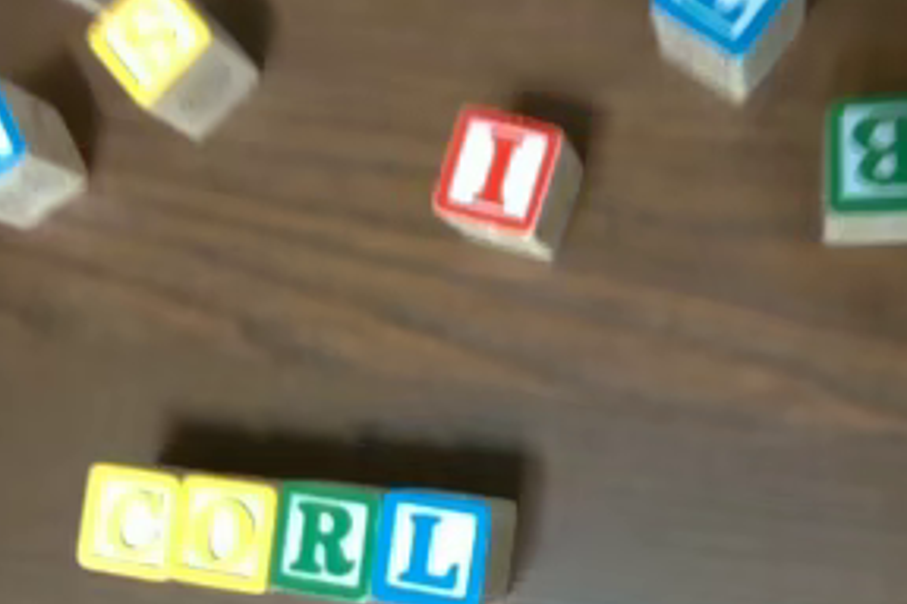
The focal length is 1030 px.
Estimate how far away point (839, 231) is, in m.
0.267
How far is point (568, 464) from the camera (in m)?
0.296
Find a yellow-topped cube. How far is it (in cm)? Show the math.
Location: (127, 545)
Edges: (122, 573), (139, 470)
Apparent size = √((139 − 122)² + (573 − 470)²) = 104 px
Actual size ≈ 2.9 cm
Distance = focal length × actual size ÷ apparent size = 1030 × 2.9 ÷ 104 = 28.7 cm
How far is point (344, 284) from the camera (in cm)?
31.2
